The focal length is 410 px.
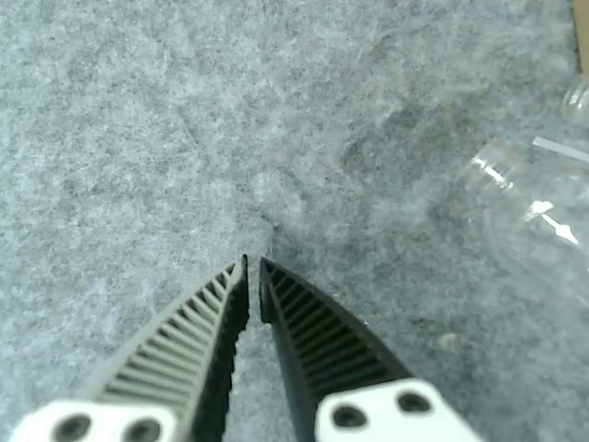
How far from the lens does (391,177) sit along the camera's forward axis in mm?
149

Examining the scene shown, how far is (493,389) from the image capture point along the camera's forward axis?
135 millimetres

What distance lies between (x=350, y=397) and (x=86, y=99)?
145mm

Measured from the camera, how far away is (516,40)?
0.517ft

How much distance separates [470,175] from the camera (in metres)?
0.148

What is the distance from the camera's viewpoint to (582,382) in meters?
0.134

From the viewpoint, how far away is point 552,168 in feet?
0.483

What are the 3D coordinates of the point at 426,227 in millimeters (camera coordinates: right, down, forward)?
(46, 0, 145)

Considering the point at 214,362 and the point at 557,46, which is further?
the point at 557,46

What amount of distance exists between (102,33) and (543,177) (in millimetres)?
173

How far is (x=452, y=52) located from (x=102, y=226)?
144 millimetres

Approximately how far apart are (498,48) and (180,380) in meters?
0.158

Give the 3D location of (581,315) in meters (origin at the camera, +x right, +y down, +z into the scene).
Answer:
(0.095, 0.029, 0.138)

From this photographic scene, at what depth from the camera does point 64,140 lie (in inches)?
6.13

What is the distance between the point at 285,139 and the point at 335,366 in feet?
0.295

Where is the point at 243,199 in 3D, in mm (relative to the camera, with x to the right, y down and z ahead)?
(-18, -10, 149)

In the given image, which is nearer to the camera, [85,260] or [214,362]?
[214,362]

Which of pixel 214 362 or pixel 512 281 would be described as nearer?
pixel 214 362

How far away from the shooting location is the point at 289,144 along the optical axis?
152 millimetres

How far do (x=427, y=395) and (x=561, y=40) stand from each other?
0.496 ft

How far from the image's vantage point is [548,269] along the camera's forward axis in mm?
141
